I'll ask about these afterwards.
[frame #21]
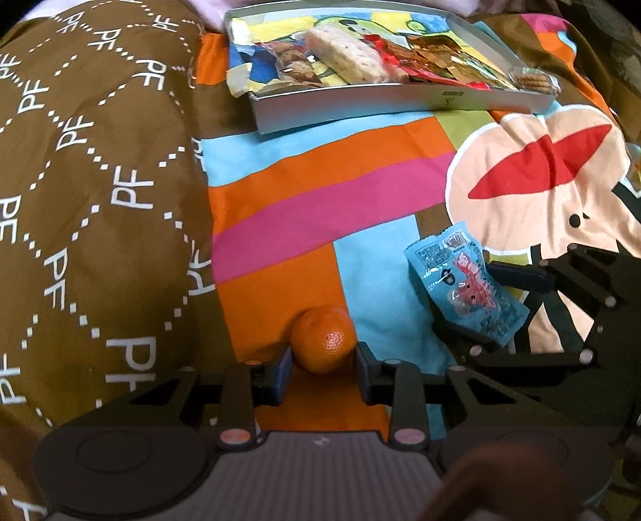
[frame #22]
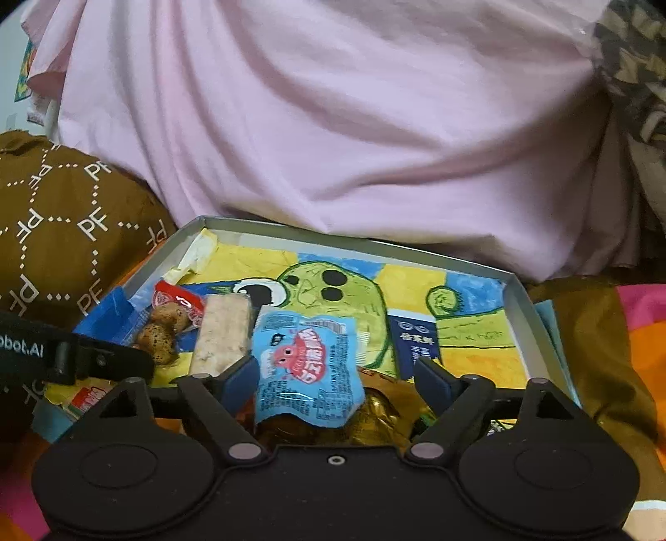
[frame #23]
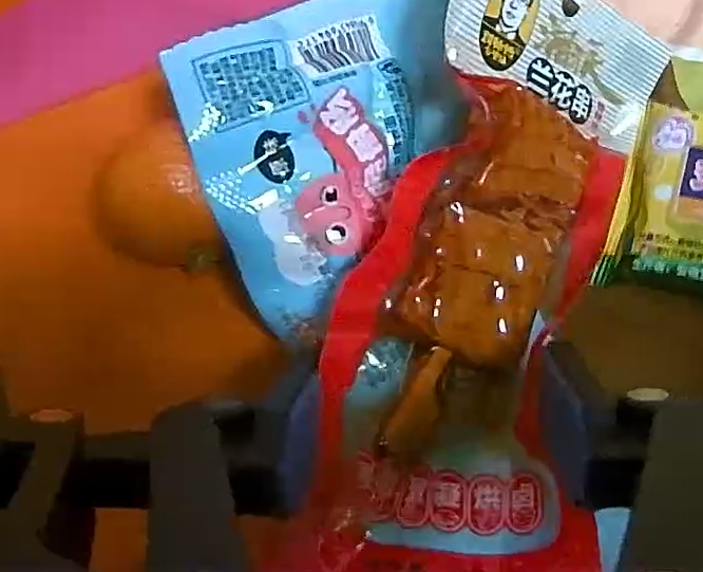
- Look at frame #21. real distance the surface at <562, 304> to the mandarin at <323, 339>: 20.0 cm
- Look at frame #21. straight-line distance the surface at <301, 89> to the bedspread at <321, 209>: 8.6 cm
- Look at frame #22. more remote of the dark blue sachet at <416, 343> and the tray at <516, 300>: The tray
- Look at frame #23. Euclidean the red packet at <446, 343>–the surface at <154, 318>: 6.5 cm
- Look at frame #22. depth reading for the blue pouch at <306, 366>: 16.1 cm
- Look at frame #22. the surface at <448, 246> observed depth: 30.3 cm
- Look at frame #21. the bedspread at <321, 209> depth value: 18.6 cm
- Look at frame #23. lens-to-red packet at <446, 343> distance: 15.5 cm
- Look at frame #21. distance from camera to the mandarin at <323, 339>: 14.3 cm
